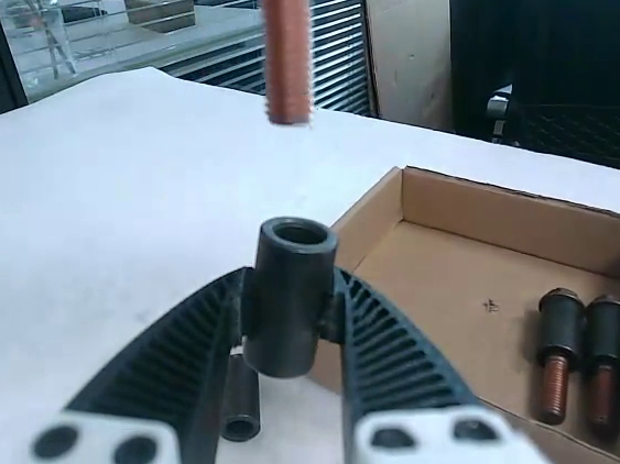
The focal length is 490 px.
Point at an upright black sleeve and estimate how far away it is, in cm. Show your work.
Position in the image: (292, 289)
Edges: (270, 377), (304, 218)
Apparent size = sqrt((304 - 270)**2 + (377 - 218)**2) = 163 px
True size ~ 4.1 cm
Depth = focal length * true size / apparent size = 490 * 4.1 / 163 = 12.3 cm
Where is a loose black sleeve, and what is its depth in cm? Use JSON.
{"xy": [239, 411], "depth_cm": 20.5}
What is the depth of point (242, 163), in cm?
43.2
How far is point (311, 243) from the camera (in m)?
0.122
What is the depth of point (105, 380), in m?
0.086
